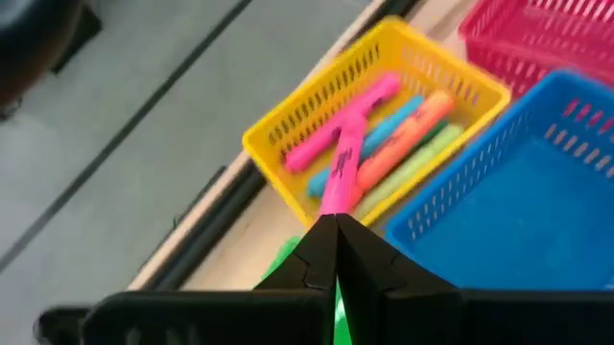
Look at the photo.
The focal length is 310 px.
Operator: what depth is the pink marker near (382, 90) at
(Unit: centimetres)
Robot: Close to 25.4 cm.
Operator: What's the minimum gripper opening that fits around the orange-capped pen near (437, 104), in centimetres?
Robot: That'd be about 1.7 cm.
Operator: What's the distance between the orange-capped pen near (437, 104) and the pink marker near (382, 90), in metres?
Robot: ~0.049 m
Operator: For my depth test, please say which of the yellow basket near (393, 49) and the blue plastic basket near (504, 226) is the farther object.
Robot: The farther one is the yellow basket.
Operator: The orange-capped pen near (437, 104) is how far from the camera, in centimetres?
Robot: Approximately 22.3 cm.
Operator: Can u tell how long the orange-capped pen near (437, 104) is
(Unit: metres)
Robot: Looks like 0.092 m.
